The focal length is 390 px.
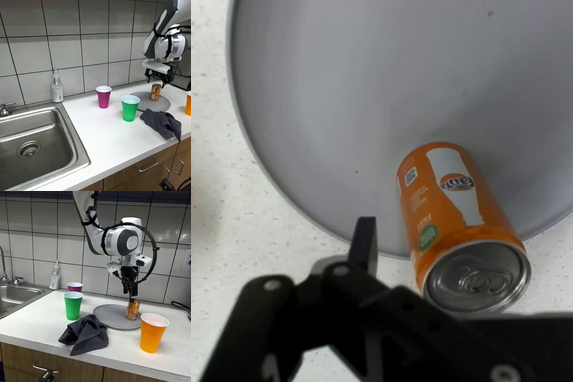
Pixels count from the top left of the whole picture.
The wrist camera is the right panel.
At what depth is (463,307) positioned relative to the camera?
0.195m

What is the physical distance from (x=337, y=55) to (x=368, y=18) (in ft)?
0.088

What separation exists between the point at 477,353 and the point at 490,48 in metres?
0.203

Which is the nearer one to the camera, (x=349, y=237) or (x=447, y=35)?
(x=447, y=35)

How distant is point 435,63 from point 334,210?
0.390ft

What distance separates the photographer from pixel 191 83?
0.759ft

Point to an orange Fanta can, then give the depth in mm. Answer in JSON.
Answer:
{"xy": [452, 206], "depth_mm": 194}

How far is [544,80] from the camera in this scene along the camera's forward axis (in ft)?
0.798

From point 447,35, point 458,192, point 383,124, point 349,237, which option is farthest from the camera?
point 349,237

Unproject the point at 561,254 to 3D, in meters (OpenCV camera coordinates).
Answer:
(0.156, 0.055, 0.327)

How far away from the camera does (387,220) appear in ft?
0.937

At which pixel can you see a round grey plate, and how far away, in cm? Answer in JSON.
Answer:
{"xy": [331, 106], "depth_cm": 24.2}

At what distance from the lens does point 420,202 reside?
0.211 metres

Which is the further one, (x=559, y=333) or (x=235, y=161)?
(x=235, y=161)

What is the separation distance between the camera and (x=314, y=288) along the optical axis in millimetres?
116

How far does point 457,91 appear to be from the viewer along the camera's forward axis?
0.242 metres

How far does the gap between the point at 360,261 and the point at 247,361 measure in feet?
0.164

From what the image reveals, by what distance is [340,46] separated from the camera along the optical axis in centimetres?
22.4

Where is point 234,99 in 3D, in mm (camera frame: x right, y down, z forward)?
(-81, -51, 220)
